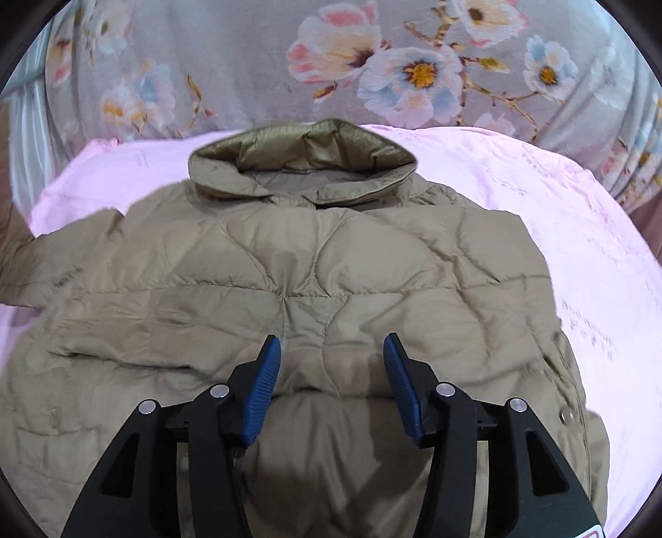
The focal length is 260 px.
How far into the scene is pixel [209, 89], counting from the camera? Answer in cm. 38.4 cm.
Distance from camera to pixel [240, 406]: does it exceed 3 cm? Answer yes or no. Yes.
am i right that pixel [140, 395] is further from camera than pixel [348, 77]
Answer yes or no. No.
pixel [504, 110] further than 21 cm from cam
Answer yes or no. Yes.
